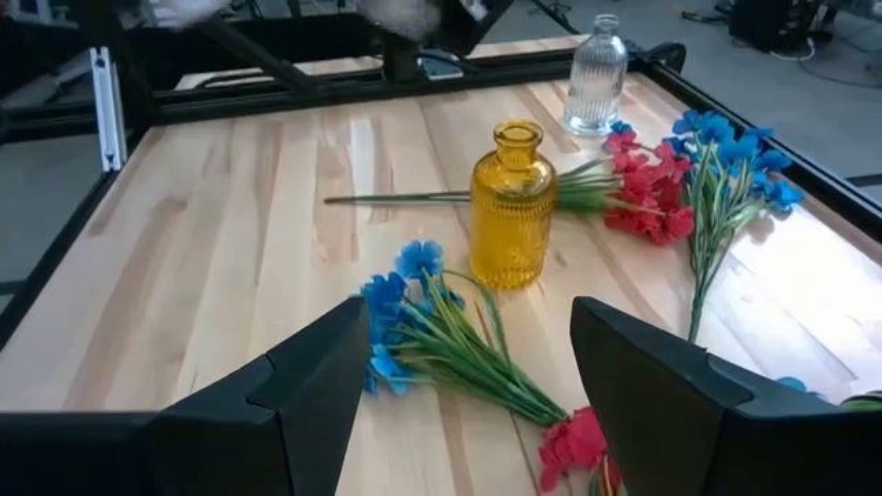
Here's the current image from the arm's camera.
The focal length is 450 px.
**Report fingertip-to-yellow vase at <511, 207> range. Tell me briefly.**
Looks like 21.6cm.

